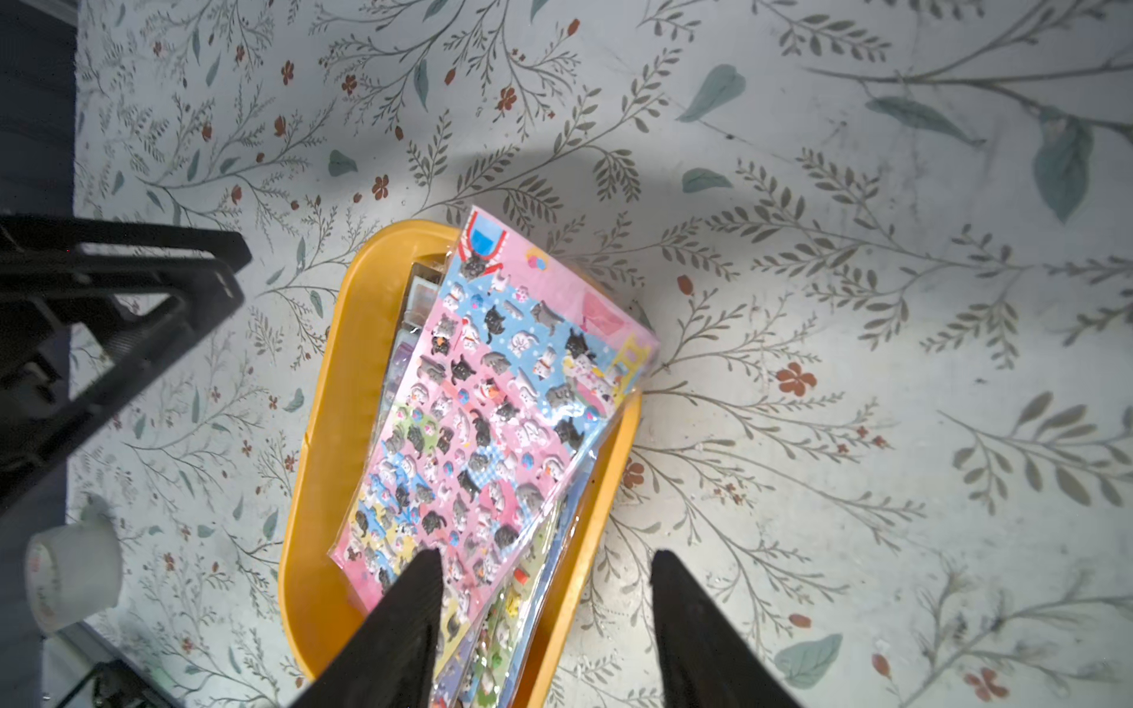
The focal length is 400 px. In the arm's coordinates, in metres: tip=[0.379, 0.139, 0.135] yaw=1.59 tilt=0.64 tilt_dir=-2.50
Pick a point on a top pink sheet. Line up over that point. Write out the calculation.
Top pink sheet: pixel (491, 398)
Spot straight below the gripper: (614, 497)
Gap right in the picture: about -0.055 m
Gap up in the picture: about 0.033 m
Picture right, in the arm's axes = (cos(yaw), sin(yaw)) = (cos(1.59), sin(1.59)) = (-0.019, 1.000)
Picture up, in the arm's axes = (-sin(yaw), cos(yaw)) = (-1.000, -0.019)
Move = gap right * picture right + gap up * picture up = -0.055 * (-0.019, 1.000) + 0.033 * (-1.000, -0.019) = (-0.032, -0.056) m
Target = tip + move = (0.379, 0.139) + (-0.032, -0.056) = (0.347, 0.083) m
Length of the move = sqrt((-0.032)^2 + (-0.056)^2) = 0.064 m
Lined up already (within 0.02 m)? 0.064 >= 0.02, so no
